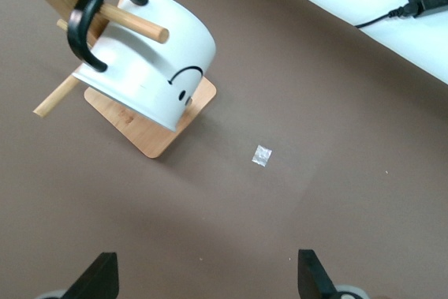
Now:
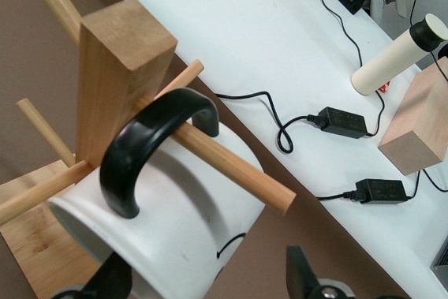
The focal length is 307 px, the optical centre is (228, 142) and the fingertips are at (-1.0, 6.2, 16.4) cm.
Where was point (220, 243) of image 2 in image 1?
[168, 75]
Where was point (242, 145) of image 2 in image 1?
[172, 5]
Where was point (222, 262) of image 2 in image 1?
[178, 87]
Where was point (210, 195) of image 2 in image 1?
[149, 46]
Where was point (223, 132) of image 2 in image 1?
out of view
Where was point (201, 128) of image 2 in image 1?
[133, 2]
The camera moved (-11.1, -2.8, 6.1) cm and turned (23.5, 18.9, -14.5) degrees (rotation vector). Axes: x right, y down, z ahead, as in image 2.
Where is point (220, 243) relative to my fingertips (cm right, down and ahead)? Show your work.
In image 1: (168, 75)
Lens distortion: small
Without the rotation = (168, 75) rotated by (-23.5, -18.9, 14.5) degrees = (58, 174)
Shift in x = 58 - 220 = -162 px
Pixels from centre = 58 - 228 = -170 px
Depth = (focal length * move right - pixels from centre * move ahead) / shift = (307 * (-11.1) - (-170) * 6.1) / (-162) = (-3407.7 - (-1037)) / (-162) = -2370.7 / (-162) = 14.6 cm
Right of the camera = (x - centre x) * depth / focal length = (220 - 228) * 14.6 / 307 = -0.4 cm
Down from the camera = (y - centre y) * depth / focal length = (243 - 142) * 14.6 / 307 = 4.8 cm
From the fingertips = (right, down, depth) - fingertips = (-0.4, 4.8, 14.6) - (-1.0, 6.2, 16.4) = (0.6, -1.4, -1.8) cm
Is that point where the fingertips would close? maybe
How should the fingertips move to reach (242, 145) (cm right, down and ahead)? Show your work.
In image 1: (172, 5)
Lens distortion: small
Without the rotation = (172, 5) rotated by (-23.5, -18.9, 14.5) degrees = (91, 110)
Shift in x = 91 - 242 = -151 px
Pixels from centre = 91 - 228 = -137 px
Depth = (focal length * move right - pixels from centre * move ahead) / shift = (307 * (-11.1) - (-137) * 6.1) / (-151) = (-3407.7 - (-835.7)) / (-151) = -2572 / (-151) = 17.0 cm
Right of the camera = (x - centre x) * depth / focal length = (242 - 228) * 17.0 / 307 = 0.8 cm
Down from the camera = (y - centre y) * depth / focal length = (145 - 142) * 17.0 / 307 = 0.2 cm
From the fingertips = (right, down, depth) - fingertips = (0.8, 0.2, 17.0) - (-1.0, 6.2, 16.4) = (1.8, -6.0, 0.6) cm
Is that point where the fingertips would close? no
